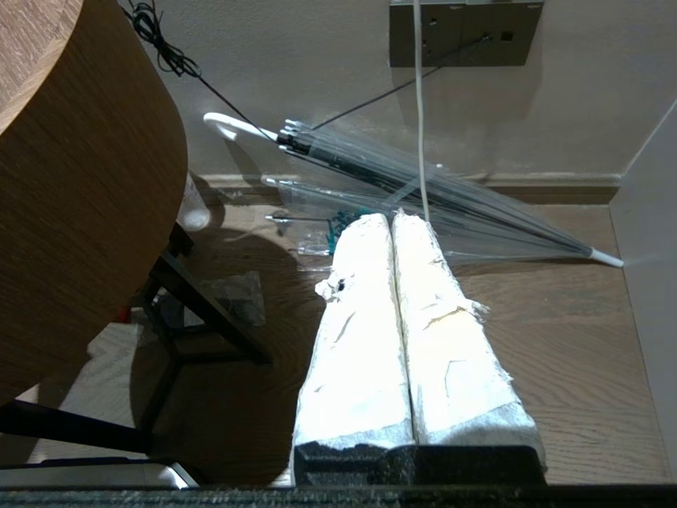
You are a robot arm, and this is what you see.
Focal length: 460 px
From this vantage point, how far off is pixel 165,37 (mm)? About 591 millimetres
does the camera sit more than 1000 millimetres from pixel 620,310 No
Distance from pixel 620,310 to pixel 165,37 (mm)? About 818 millimetres
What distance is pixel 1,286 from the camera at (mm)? About 257 millimetres
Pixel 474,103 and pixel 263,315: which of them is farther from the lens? Pixel 263,315
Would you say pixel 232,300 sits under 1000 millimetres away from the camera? Yes
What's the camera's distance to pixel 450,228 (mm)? About 749 millimetres
